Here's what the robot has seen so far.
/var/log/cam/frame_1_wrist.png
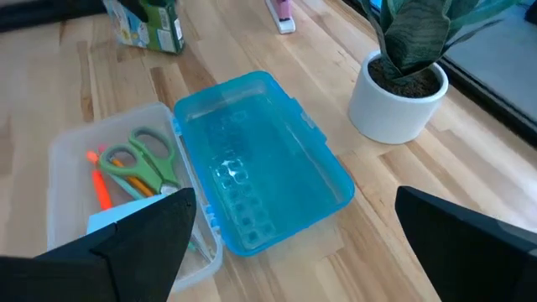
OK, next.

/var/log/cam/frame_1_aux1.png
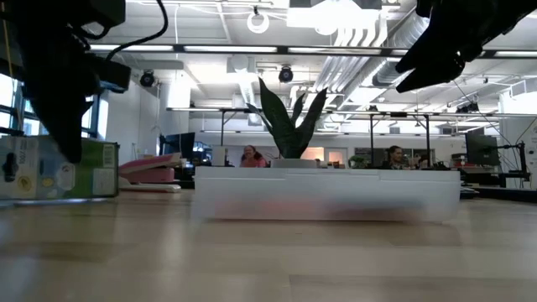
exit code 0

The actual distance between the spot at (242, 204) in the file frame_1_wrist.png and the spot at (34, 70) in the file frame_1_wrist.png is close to 421 millimeters.
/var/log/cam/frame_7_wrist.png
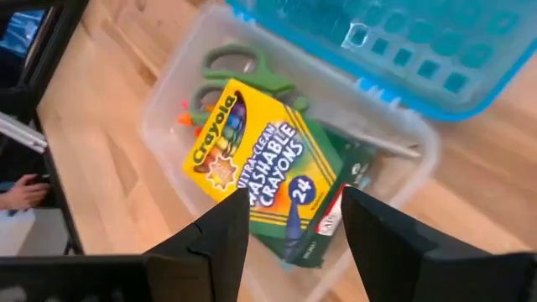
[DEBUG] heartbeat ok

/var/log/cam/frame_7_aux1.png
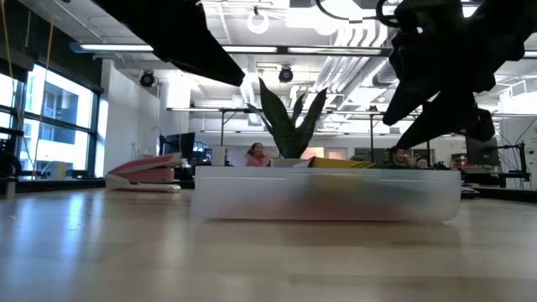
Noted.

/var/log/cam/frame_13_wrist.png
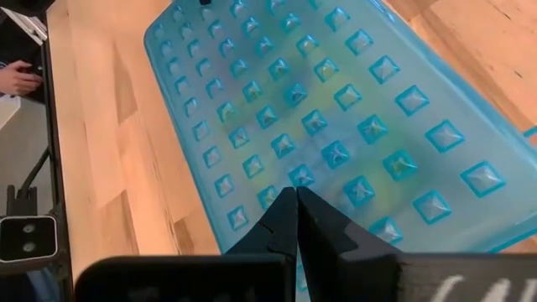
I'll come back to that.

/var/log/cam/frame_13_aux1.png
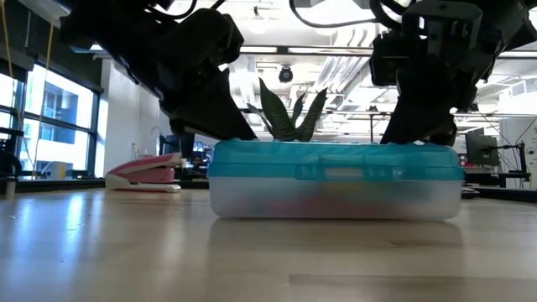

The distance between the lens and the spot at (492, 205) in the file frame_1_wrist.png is 290 millimeters.
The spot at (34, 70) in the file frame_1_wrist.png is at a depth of 430 millimeters.
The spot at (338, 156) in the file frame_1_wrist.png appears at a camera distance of 330 millimeters.
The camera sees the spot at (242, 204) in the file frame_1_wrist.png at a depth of 291 millimeters.
